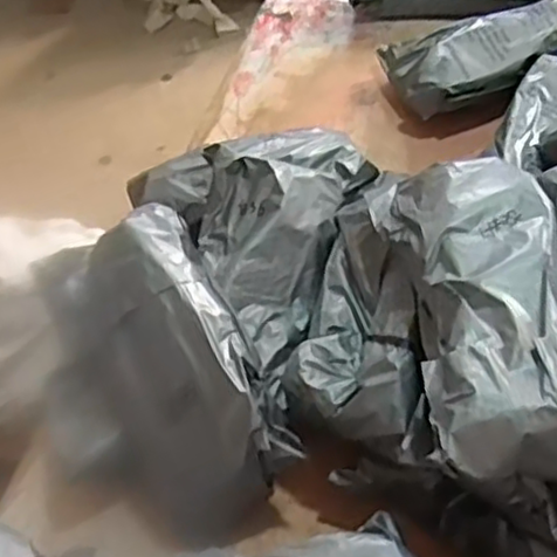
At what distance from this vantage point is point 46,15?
2.571 metres

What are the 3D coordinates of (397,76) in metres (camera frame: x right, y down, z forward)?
(0.153, -0.260, 0.988)

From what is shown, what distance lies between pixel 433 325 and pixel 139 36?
218.7 cm

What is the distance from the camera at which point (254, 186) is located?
775 mm

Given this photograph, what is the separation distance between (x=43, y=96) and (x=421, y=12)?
5.195 feet

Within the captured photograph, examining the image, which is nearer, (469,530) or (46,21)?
(469,530)

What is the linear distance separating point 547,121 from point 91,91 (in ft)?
5.999

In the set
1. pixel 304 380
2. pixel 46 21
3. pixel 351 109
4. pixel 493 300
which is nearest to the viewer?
pixel 493 300

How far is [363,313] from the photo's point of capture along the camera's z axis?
66.5 cm

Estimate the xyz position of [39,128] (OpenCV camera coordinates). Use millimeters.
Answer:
(-691, -436, 2297)

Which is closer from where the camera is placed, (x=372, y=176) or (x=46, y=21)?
(x=372, y=176)

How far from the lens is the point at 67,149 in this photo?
2243 millimetres

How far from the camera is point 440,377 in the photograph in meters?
0.524

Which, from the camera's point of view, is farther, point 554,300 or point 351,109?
point 351,109

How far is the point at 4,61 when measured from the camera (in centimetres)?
249.9

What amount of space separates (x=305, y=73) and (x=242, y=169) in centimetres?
34.0

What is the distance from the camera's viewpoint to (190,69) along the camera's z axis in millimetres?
2449

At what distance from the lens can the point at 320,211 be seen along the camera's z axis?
0.767m

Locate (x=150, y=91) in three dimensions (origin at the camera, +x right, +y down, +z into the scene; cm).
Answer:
(-39.2, -57.3, 240.7)

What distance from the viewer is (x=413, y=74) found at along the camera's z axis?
0.949 m

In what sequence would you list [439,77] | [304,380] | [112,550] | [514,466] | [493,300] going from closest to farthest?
[514,466] → [493,300] → [304,380] → [112,550] → [439,77]

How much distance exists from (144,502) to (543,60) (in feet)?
2.193

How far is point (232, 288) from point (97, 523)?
0.786ft
